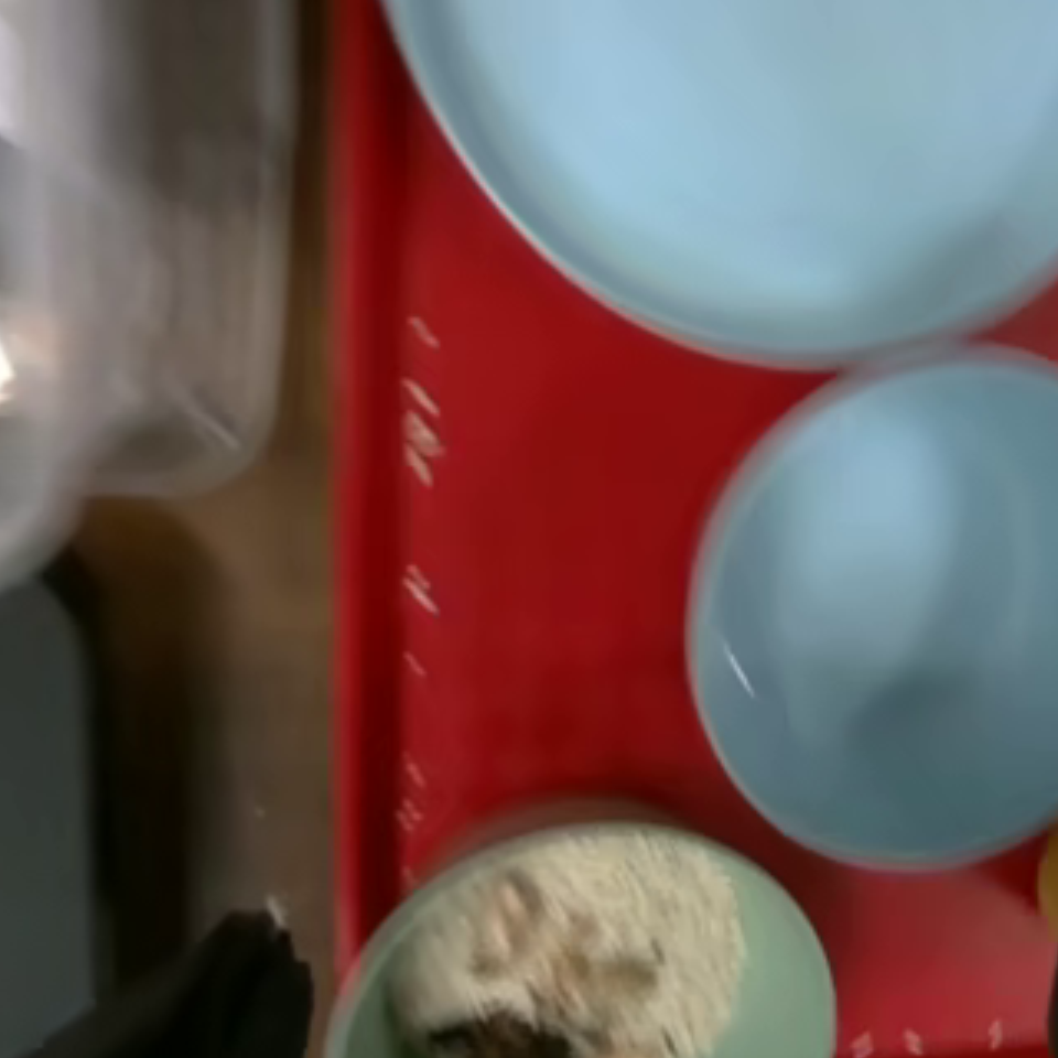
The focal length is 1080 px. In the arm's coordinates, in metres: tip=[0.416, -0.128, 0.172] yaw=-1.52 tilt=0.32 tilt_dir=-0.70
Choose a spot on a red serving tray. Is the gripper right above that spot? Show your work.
Red serving tray: pixel (520, 540)
Where the gripper would land: (514, 570)
Gap right in the image ≈ 0.001 m
Gap up in the image ≈ 0.008 m
Image right, in the arm's axes = (cos(yaw), sin(yaw)) = (cos(-1.52), sin(-1.52)) = (0.051, -0.999)
Image up, in the arm's axes = (-sin(yaw), cos(yaw)) = (0.999, 0.051)
Move = gap right × image right + gap up × image up = 0.001 × (0.051, -0.999) + 0.008 × (0.999, 0.051) = (0.008, -0.001) m
Goal = tip + move = (0.416, -0.128) + (0.008, -0.001) = (0.424, -0.129) m
Length of the move = √(0.008² + (-0.001)²) = 0.008 m
Lined up (within 0.02 m)? 0.008 < 0.02, so yes
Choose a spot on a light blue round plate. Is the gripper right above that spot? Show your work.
Light blue round plate: pixel (814, 170)
Where the gripper would land: (514, 570)
Gap right in the image ≈ 0.072 m
Gap up in the image ≈ 0.095 m
Image right, in the arm's axes = (cos(yaw), sin(yaw)) = (cos(-1.52), sin(-1.52)) = (0.051, -0.999)
Image up, in the arm's axes = (-sin(yaw), cos(yaw)) = (0.999, 0.051)
Move = gap right × image right + gap up × image up = 0.072 × (0.051, -0.999) + 0.095 × (0.999, 0.051) = (0.099, -0.067) m
Goal = tip + move = (0.416, -0.128) + (0.099, -0.067) = (0.515, -0.195) m
Length of the move = √(0.099² + (-0.067)²) = 0.120 m
Lined up (within 0.02 m)? 0.120 ≥ 0.02, so no
